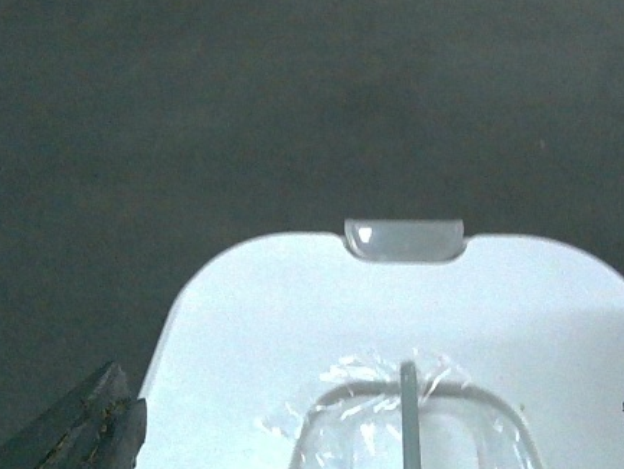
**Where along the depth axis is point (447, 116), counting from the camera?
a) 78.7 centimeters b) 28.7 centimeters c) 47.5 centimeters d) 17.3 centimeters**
c

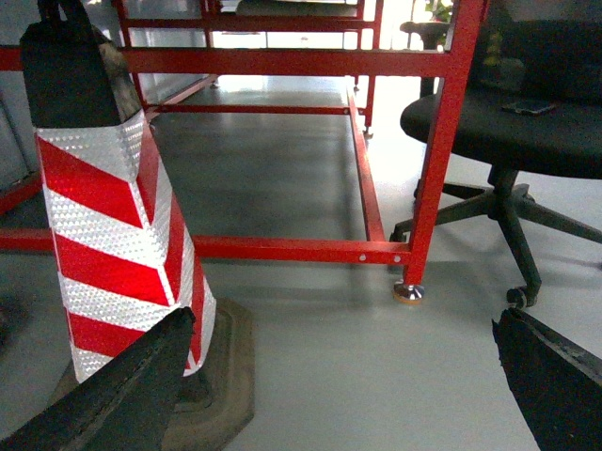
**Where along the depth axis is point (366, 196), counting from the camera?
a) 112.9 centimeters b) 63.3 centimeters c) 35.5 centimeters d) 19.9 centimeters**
a

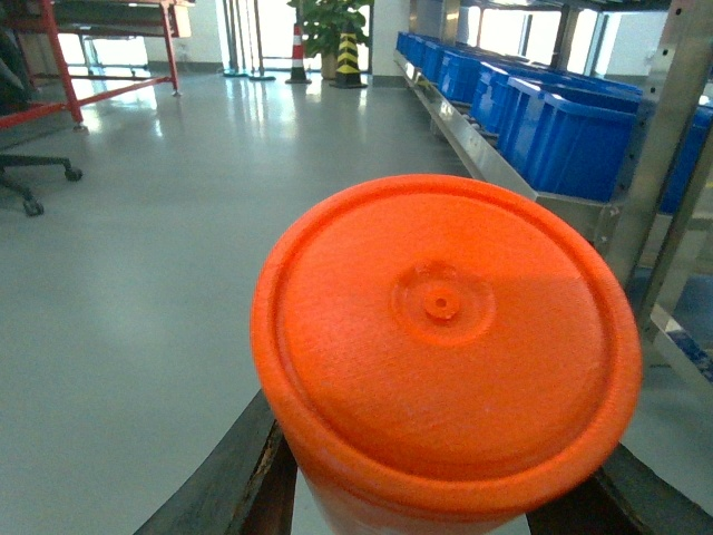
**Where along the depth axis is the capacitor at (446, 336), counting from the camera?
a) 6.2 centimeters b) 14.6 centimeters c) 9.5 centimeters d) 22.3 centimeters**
a

